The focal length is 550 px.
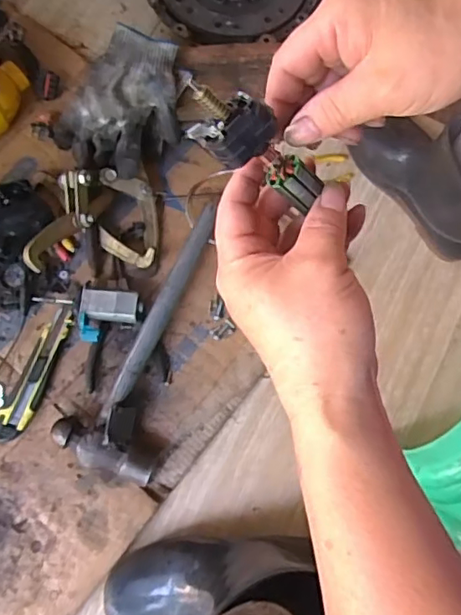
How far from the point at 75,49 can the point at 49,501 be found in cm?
60.0

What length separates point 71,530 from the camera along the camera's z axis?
656 millimetres

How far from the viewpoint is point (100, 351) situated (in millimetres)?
683

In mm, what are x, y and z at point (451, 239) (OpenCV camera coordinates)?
(264, -85, 654)

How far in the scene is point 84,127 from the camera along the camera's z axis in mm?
675

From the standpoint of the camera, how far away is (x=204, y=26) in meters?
0.729

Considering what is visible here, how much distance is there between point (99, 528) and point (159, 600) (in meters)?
0.099

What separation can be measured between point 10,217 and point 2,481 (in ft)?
0.995

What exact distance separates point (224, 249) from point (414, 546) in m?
0.158

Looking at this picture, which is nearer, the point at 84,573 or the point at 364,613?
the point at 364,613

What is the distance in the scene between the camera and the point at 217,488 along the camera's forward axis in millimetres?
673

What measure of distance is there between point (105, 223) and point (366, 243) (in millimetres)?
339

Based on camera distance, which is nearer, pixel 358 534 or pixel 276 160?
pixel 358 534

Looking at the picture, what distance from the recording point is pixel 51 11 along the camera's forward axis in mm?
786

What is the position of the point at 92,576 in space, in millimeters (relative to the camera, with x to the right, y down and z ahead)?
(-149, 283, 645)

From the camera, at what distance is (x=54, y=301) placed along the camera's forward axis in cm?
67.4

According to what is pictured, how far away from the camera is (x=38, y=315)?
0.689 m

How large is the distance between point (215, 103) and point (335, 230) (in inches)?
3.53

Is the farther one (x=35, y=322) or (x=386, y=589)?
(x=35, y=322)

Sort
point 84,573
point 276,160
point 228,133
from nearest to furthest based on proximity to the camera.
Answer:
point 228,133, point 276,160, point 84,573

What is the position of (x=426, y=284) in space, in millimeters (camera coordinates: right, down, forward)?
(253, -34, 713)

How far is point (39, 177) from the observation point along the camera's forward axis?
70.7cm

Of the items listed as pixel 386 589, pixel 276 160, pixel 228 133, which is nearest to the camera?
pixel 386 589
